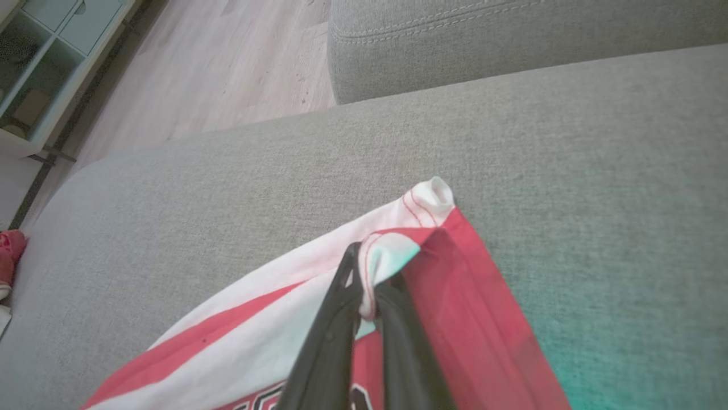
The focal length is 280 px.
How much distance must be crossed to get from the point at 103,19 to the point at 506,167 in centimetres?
227.5

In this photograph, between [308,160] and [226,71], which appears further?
[226,71]

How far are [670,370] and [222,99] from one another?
1.255 meters

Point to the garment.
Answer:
(467,295)

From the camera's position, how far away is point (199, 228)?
0.180 meters

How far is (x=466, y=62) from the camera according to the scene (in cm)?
25.0

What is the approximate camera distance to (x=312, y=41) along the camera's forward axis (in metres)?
0.917

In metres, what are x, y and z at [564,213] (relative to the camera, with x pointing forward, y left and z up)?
(0.096, -0.069, 0.005)

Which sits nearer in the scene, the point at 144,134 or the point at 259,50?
the point at 259,50

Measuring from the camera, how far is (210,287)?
15.3 centimetres

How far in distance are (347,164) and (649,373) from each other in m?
0.138

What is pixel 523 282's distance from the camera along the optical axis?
0.093 metres

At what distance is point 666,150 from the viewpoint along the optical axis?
91 millimetres

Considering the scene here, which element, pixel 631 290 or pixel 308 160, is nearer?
pixel 631 290

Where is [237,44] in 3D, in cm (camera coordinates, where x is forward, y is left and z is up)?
(115.3, 53.3, 76.7)

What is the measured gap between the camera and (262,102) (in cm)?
91.4

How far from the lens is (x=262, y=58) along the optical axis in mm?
1017

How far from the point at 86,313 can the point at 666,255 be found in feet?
1.088
